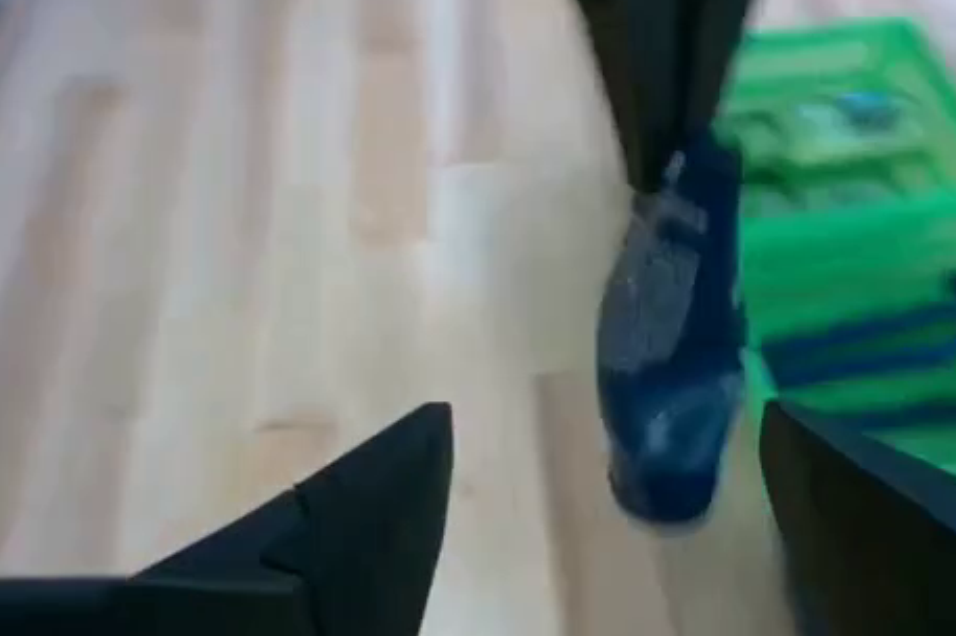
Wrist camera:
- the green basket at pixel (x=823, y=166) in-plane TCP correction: 11.5 cm to the right, 1.2 cm up
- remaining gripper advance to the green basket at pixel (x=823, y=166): 22.9 cm
